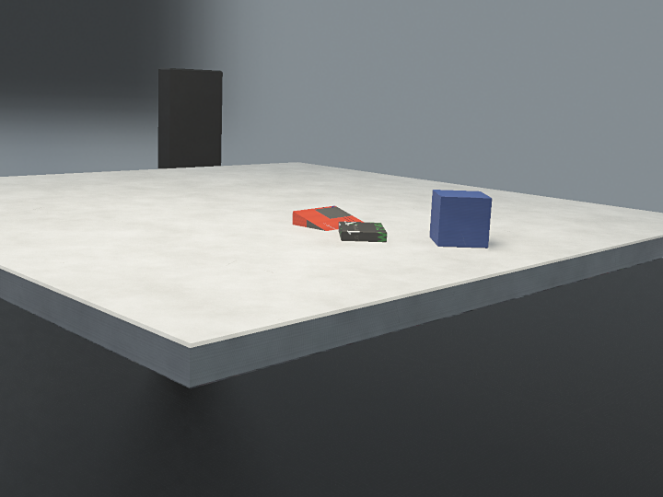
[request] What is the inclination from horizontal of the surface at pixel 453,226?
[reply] 90°
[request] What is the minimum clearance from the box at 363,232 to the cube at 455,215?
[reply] 5 centimetres
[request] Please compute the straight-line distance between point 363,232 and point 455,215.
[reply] 10 centimetres
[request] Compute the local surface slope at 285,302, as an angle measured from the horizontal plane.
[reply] 0°
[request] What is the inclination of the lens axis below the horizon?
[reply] 11°
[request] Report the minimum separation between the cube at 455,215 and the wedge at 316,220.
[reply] 10 centimetres
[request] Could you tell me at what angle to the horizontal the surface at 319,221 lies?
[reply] 16°
